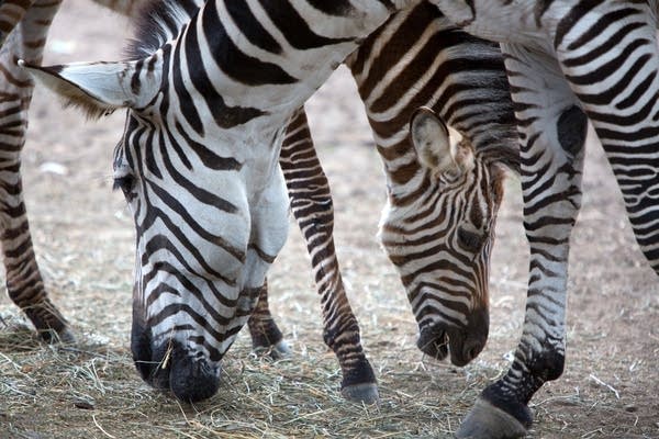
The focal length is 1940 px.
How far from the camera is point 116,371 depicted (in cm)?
1216

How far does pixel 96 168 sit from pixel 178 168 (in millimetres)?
15270

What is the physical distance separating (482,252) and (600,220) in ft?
34.0

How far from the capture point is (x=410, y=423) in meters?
11.0

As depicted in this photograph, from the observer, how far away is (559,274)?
10797mm

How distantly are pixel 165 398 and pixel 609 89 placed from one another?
3.25 metres

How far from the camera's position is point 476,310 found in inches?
461

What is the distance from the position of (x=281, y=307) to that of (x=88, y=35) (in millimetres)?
20537

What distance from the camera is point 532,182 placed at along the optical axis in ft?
35.5

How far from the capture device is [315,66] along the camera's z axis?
9.70 meters

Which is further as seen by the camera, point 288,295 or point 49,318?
point 288,295

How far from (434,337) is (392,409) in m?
0.60

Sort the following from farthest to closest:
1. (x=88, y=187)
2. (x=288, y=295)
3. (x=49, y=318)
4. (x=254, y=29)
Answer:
(x=88, y=187), (x=288, y=295), (x=49, y=318), (x=254, y=29)

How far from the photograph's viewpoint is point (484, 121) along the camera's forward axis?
11633mm

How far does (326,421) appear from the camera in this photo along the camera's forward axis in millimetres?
10836

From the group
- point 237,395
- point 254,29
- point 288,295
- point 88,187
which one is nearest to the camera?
point 254,29

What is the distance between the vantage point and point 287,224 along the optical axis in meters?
10.4

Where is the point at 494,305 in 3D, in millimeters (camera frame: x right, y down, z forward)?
(1451, 757, 17016)

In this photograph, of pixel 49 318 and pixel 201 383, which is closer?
pixel 201 383

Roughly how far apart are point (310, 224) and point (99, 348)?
1.65m

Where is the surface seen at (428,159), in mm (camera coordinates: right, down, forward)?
(585, -352, 11406)

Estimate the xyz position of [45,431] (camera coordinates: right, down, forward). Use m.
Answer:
(-1.44, 1.08, 9.84)

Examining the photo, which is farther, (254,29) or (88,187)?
(88,187)
